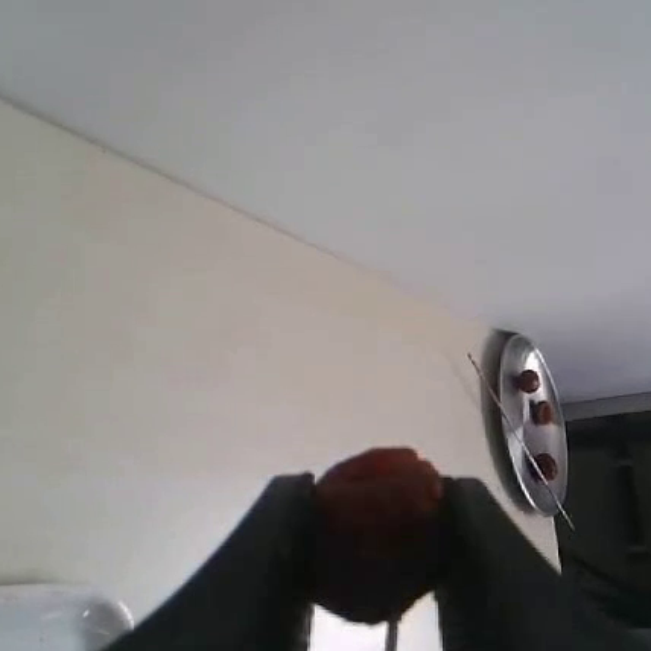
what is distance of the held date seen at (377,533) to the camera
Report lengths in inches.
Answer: 4.1 in
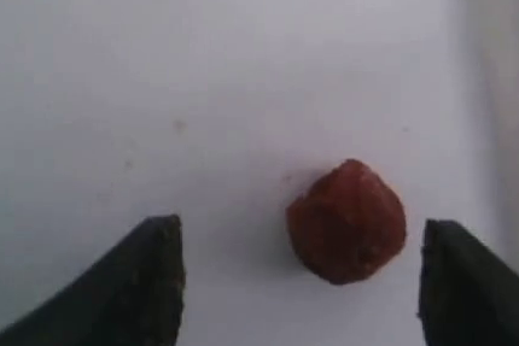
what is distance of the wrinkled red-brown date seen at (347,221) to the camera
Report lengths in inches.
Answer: 5.4 in
